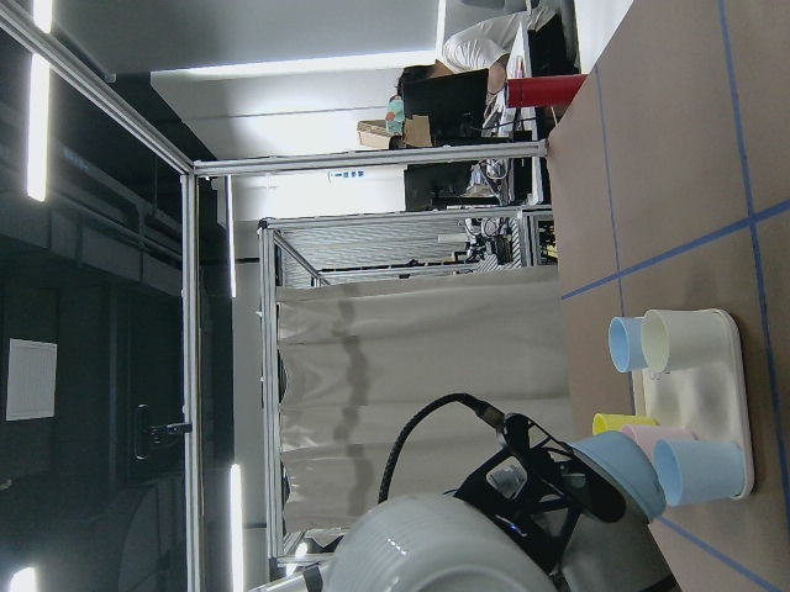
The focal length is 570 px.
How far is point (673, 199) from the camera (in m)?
0.791
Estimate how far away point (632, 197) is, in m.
0.933
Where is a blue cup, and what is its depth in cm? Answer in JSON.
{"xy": [626, 354], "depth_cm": 77.0}
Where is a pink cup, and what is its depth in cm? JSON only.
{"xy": [646, 437], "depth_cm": 73.7}
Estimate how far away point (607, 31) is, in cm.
126.2
